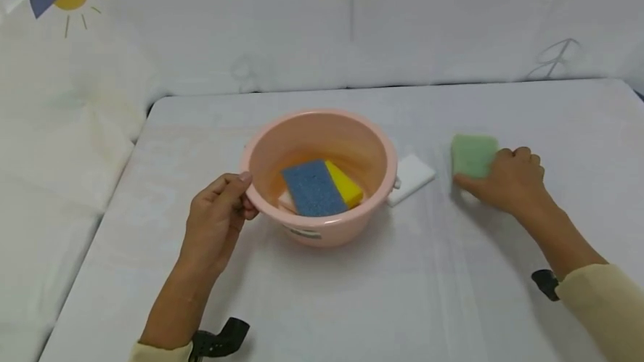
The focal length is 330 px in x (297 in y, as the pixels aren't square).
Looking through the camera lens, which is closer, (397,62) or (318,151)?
(318,151)

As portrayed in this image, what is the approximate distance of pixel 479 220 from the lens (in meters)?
0.526

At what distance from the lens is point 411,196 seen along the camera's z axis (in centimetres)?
55.9

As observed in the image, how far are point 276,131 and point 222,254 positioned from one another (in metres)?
0.210

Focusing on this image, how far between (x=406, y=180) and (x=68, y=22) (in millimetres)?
579

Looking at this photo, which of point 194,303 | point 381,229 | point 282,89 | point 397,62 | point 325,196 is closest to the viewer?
point 194,303

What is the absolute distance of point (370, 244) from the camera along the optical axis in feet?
1.706

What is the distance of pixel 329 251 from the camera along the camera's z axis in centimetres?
51.5

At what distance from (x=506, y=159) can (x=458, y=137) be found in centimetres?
11.0

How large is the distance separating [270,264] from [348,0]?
19.55 inches

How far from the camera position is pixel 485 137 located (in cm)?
55.7

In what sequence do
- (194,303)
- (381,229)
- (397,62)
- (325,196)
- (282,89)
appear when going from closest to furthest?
(194,303) → (325,196) → (381,229) → (397,62) → (282,89)

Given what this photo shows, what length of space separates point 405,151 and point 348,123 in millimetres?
142

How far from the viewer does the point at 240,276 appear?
0.502 metres

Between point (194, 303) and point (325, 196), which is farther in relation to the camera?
point (325, 196)

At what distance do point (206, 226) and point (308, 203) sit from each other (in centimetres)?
14.6

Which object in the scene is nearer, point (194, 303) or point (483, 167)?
point (194, 303)

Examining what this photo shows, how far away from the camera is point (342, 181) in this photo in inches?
19.72

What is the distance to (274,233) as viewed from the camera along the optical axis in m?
0.533

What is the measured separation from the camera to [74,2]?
472mm

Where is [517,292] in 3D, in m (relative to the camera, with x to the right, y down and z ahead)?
(0.267, 0.169, 0.469)

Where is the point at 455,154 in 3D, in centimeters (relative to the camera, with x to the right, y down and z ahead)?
(22.4, -5.0, 55.5)

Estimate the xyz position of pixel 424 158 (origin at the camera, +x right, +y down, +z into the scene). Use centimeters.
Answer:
(18.7, -4.5, 60.1)
